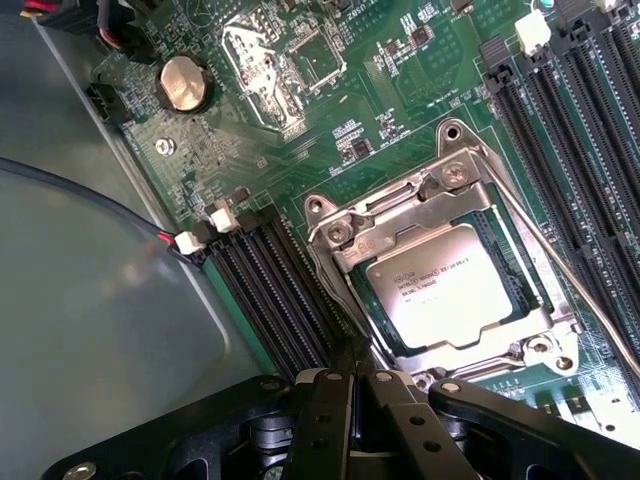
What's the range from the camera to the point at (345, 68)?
About 14.0 cm.
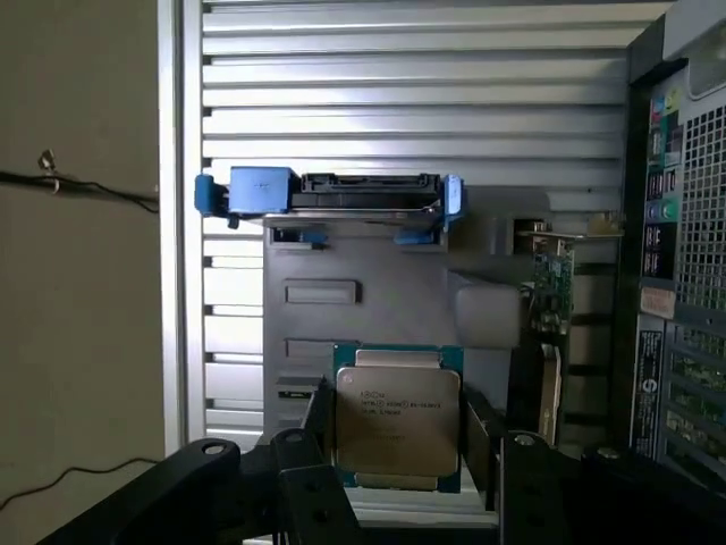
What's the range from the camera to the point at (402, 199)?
About 18.9 cm.
